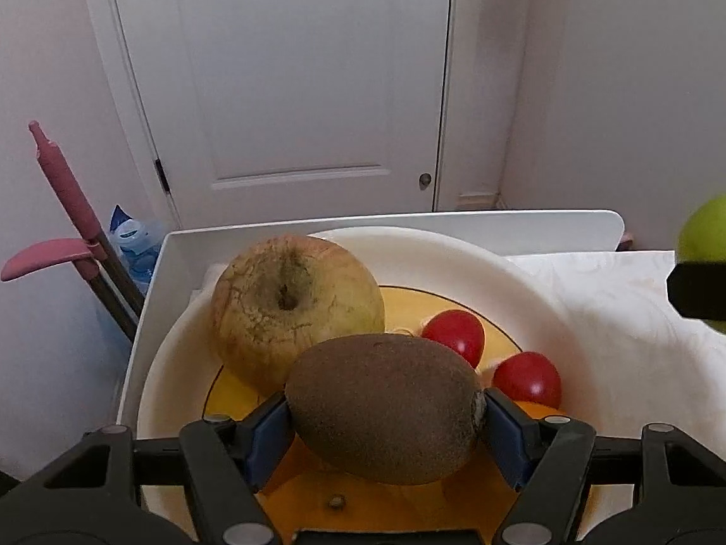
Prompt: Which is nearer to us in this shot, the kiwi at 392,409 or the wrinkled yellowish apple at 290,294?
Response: the kiwi

